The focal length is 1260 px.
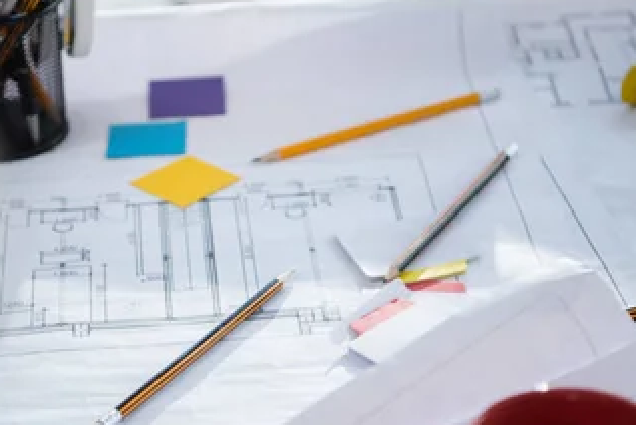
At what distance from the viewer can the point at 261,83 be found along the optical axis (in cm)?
83

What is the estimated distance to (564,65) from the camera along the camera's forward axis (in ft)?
2.79

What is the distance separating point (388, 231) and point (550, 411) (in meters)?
0.29

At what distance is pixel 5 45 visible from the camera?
2.34ft

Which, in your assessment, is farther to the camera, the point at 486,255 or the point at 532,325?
the point at 486,255

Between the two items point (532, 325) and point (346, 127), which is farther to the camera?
point (346, 127)

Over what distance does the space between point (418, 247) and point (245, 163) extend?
0.14 meters

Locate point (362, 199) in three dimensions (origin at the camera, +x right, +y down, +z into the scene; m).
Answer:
(0.02, -0.01, 0.71)

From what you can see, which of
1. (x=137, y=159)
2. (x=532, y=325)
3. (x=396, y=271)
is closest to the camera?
(x=532, y=325)

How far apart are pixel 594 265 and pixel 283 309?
16 cm

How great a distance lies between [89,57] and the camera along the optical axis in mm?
829

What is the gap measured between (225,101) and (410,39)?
0.45ft

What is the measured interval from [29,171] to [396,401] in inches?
13.0

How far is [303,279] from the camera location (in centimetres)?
64

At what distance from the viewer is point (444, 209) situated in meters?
0.69

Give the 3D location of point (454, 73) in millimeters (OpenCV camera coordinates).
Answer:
(89, -92, 840)

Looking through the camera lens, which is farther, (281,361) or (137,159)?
(137,159)

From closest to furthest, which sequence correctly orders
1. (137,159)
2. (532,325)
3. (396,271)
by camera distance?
(532,325) → (396,271) → (137,159)

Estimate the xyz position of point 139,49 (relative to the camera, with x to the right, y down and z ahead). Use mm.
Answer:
(-119, -109, 837)

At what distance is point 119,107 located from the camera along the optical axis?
0.81 m

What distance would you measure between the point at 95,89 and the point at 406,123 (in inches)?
8.1

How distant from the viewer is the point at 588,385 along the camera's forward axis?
0.50 meters

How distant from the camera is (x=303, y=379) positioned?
56 cm
